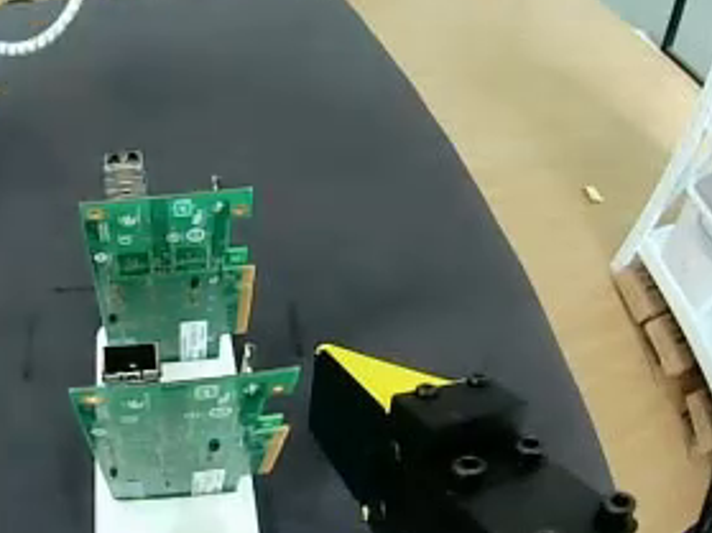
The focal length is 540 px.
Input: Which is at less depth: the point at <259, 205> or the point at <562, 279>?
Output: point at <259, 205>
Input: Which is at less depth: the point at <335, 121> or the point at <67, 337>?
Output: point at <67, 337>
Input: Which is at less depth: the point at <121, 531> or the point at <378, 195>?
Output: point at <121, 531>
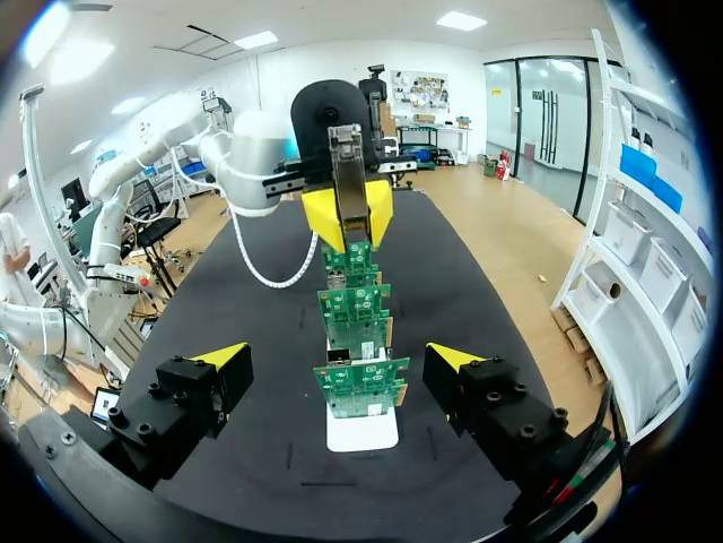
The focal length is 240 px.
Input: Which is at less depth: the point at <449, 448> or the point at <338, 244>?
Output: point at <338, 244>
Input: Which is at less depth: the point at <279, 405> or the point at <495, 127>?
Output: point at <279, 405>
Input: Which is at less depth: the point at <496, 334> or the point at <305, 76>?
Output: point at <496, 334>
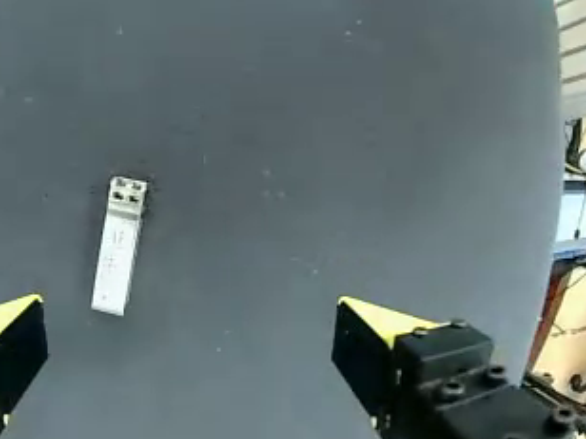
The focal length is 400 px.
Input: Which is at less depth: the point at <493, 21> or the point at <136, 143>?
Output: point at <136, 143>
